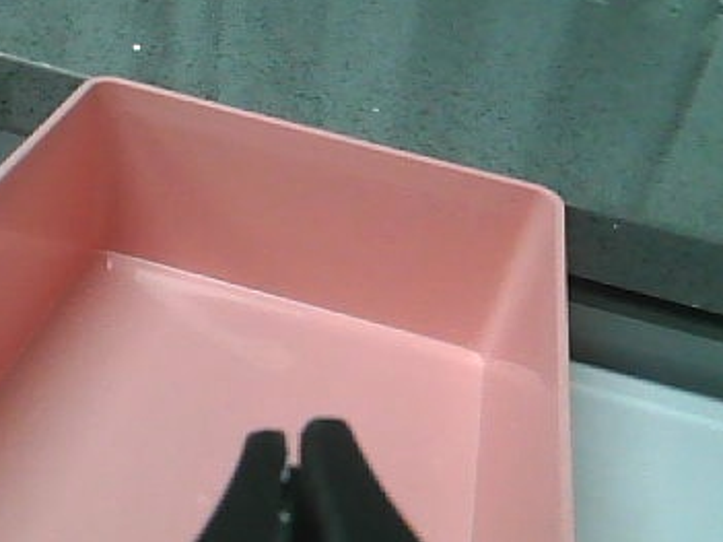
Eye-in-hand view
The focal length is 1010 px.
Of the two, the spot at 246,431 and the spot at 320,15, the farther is the spot at 320,15.
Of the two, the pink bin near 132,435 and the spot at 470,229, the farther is the spot at 470,229.
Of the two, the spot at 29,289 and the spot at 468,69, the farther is the spot at 468,69.
